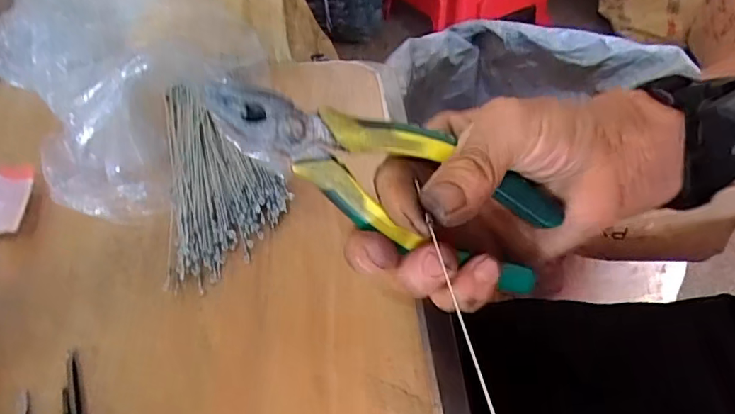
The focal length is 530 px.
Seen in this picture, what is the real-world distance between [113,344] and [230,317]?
0.057 meters

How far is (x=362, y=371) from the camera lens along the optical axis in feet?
0.811

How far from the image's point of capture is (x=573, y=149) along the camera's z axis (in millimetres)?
219

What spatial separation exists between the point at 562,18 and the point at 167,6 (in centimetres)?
169.3

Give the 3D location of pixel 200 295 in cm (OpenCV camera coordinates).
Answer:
(-8.7, 4.6, 27.5)

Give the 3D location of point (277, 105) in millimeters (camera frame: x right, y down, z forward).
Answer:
(-37, -41, 217)

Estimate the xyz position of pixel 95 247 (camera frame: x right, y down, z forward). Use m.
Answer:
(-0.153, 0.023, 0.298)

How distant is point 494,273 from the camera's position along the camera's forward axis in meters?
0.217

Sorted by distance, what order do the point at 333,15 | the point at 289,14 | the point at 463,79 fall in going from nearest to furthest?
the point at 289,14
the point at 463,79
the point at 333,15

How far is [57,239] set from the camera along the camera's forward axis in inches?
11.98

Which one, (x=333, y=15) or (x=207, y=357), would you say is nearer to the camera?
(x=207, y=357)

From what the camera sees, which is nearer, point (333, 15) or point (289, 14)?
point (289, 14)

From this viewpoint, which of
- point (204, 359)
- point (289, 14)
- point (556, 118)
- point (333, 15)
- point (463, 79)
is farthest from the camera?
point (333, 15)

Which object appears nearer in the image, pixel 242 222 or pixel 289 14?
pixel 242 222

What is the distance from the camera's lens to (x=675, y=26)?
5.145 feet

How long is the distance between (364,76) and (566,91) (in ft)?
1.317

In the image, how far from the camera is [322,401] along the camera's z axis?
240mm

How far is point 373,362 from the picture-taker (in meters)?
0.251

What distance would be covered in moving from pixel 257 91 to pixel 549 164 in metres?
0.125

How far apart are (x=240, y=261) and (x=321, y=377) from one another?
0.081 m

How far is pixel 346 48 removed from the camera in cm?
149.2

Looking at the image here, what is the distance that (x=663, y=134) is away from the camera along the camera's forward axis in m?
0.245

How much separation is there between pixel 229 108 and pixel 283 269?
0.340 feet
